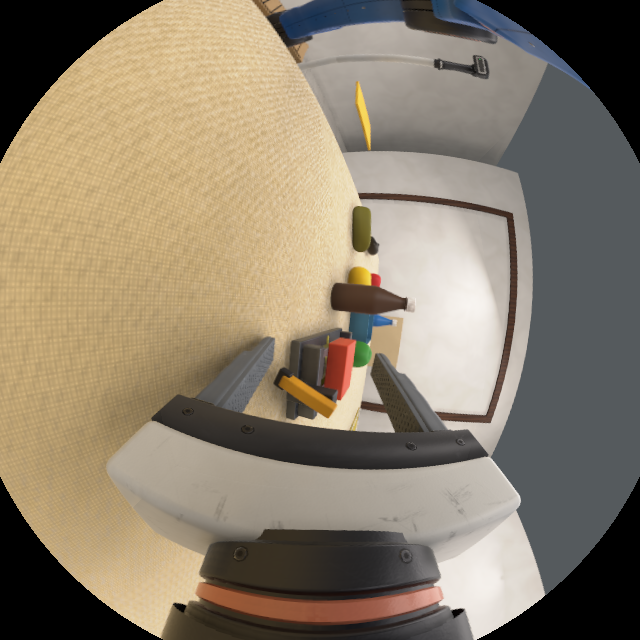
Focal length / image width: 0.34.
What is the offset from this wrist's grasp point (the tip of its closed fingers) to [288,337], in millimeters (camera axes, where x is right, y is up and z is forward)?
(-42, 15, 54)

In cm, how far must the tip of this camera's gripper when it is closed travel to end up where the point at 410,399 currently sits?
10.2

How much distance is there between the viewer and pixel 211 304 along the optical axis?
137 millimetres

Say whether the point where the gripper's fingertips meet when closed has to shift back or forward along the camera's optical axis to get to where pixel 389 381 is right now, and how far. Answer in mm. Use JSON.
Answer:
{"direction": "back", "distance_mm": 55}

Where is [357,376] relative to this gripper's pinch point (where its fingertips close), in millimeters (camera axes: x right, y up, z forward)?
(174, -231, 777)

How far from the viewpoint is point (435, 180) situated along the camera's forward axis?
2012mm

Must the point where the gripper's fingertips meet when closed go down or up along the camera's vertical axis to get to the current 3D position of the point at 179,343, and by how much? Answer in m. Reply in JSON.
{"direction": "up", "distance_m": 0.021}

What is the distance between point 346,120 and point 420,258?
233.9 cm

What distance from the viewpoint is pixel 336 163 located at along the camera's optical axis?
1.124ft

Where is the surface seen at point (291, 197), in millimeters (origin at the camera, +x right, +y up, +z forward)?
(-32, 140, 216)

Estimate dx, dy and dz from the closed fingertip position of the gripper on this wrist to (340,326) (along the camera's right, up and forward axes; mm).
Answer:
(45, 20, 307)

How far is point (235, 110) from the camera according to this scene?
103 mm

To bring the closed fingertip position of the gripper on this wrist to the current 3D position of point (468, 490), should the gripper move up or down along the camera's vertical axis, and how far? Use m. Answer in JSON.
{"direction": "down", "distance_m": 0.016}

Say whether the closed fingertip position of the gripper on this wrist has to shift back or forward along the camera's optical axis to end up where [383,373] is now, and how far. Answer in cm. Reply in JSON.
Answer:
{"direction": "back", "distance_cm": 3.7}

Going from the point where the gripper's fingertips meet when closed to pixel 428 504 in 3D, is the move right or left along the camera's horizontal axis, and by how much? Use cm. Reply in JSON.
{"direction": "right", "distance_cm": 2.6}

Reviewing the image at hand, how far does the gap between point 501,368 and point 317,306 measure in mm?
2672

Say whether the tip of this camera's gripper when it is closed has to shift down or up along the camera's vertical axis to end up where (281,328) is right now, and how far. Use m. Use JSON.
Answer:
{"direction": "up", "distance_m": 0.026}

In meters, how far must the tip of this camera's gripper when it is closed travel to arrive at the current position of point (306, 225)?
0.173

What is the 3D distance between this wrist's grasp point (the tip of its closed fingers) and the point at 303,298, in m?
0.108

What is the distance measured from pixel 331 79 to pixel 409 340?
3334mm
